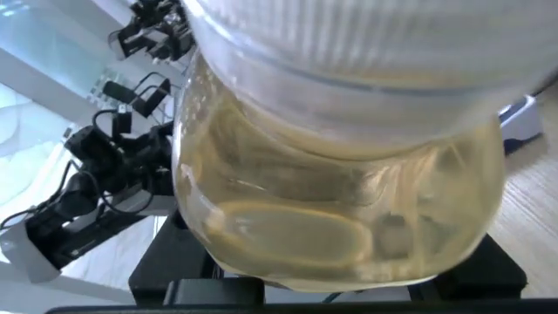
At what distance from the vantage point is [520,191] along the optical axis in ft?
1.142

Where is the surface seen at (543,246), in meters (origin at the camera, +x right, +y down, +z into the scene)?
(0.287, 0.098, 0.307)

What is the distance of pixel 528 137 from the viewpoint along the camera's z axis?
0.374 meters

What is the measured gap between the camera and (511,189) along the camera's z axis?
354mm

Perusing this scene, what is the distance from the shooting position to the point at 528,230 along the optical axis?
322 millimetres

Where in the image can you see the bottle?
[340,174]

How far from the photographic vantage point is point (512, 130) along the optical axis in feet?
1.198

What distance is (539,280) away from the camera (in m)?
0.294

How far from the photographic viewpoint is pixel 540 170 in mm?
349

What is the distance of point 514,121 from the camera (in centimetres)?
36.1

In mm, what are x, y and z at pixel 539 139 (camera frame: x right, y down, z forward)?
(340, -21, 369)
